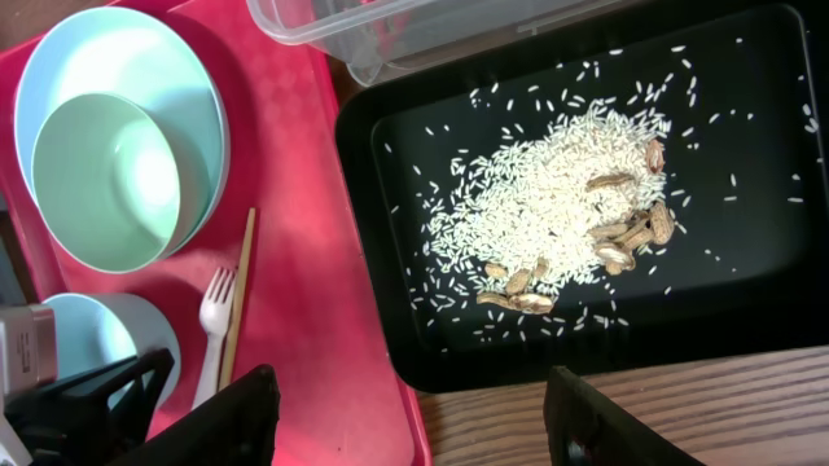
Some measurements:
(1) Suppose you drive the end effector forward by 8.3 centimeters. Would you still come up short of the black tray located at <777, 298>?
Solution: yes
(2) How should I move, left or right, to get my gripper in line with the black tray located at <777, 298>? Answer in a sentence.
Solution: Relative to the end effector, the black tray located at <777, 298> falls on the right.
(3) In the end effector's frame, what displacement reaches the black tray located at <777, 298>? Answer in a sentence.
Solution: The gripper should go 21.3 centimeters right, 6.4 centimeters down and 13.4 centimeters forward.
